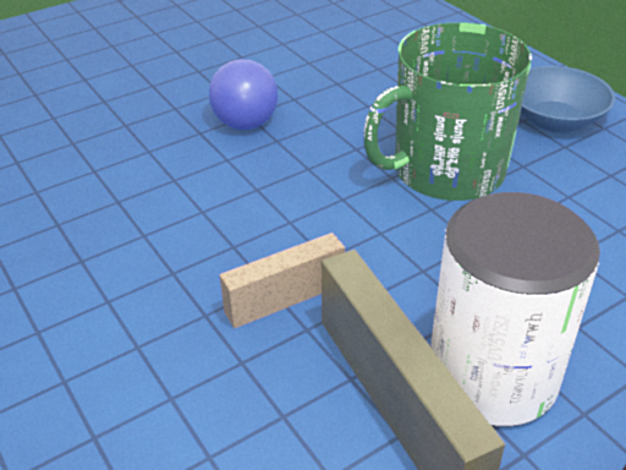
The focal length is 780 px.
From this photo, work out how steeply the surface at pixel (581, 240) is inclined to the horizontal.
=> approx. 0 deg
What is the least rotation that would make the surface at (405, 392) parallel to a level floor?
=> approx. 90 deg
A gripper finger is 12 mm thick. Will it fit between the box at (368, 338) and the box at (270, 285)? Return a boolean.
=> true
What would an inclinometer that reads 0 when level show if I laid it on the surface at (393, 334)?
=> approx. 0 deg
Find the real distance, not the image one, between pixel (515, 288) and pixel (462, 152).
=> approx. 206 mm
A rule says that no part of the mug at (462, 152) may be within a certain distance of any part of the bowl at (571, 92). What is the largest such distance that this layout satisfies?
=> approx. 31 mm
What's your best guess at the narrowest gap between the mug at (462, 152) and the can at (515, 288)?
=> approx. 123 mm
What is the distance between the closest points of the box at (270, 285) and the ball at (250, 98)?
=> approx. 164 mm
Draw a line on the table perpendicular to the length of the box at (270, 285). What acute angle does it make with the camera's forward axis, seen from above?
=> approx. 28 deg
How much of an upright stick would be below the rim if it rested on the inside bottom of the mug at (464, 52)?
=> approx. 89 mm
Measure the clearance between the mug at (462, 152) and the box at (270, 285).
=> approx. 81 mm
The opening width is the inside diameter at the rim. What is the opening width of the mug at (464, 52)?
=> approx. 89 mm
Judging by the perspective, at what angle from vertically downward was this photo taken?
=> approx. 49 deg
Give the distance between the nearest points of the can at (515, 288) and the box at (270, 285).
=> approx. 76 mm
